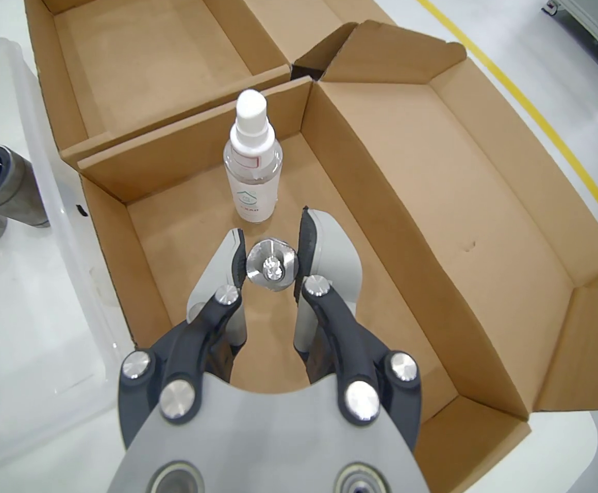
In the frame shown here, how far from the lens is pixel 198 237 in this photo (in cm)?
23.2

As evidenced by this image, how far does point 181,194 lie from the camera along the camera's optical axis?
237 mm

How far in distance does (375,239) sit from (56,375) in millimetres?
315

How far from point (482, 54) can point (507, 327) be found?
70.26 inches

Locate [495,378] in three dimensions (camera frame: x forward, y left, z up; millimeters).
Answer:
(190, -148, -100)

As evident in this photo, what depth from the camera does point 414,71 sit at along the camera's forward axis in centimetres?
27.3

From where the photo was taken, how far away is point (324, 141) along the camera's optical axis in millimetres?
242

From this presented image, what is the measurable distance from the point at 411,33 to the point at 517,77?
1.70 meters

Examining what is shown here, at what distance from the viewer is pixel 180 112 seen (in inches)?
7.37

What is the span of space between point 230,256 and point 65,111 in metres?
0.26

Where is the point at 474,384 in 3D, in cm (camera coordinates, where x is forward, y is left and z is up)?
(21.2, -14.7, -11.6)

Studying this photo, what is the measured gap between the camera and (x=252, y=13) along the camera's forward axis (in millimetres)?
218

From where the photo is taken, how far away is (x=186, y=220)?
9.18 inches

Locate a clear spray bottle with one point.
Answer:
(252,160)

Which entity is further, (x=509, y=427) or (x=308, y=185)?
(x=308, y=185)

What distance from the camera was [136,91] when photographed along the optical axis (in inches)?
9.99

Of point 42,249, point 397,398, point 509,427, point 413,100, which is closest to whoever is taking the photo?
point 397,398
